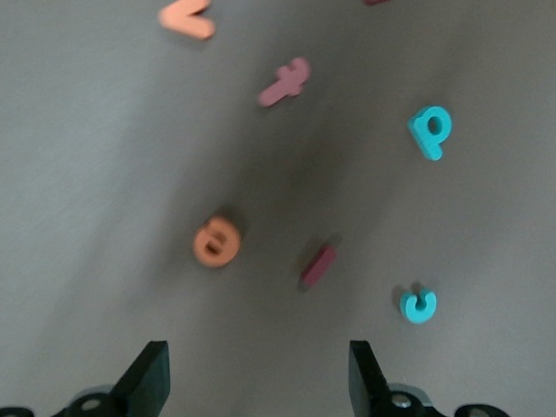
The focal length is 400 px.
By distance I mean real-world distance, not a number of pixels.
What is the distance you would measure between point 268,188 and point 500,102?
6.75 inches

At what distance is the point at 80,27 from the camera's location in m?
0.20

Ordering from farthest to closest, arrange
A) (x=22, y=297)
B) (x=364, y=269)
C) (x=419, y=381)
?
(x=419, y=381)
(x=364, y=269)
(x=22, y=297)

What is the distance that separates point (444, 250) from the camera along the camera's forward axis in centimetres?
27.9

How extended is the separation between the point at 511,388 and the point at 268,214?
0.25 metres

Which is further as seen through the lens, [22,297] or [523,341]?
[523,341]

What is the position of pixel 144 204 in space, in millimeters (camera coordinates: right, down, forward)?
(-75, -2, 224)

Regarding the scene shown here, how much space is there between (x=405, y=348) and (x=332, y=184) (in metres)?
0.14

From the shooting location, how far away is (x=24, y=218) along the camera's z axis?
211 mm

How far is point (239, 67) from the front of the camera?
0.22 m

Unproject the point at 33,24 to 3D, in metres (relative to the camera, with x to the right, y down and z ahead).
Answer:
(-0.121, -0.091, 0.196)

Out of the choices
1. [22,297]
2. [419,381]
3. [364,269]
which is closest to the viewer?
[22,297]

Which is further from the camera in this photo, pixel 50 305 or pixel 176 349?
pixel 176 349

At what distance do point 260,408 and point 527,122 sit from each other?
27.1 cm

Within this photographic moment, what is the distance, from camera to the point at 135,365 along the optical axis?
0.13 meters

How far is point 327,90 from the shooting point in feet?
0.78

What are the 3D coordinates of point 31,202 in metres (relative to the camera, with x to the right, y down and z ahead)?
(-0.131, -0.003, 0.210)

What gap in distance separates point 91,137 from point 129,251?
0.215 feet

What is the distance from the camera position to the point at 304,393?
0.892ft

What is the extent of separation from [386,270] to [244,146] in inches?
5.06

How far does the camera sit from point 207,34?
20.8 centimetres

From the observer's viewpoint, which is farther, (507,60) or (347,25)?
(507,60)

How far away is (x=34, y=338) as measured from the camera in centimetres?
22.3
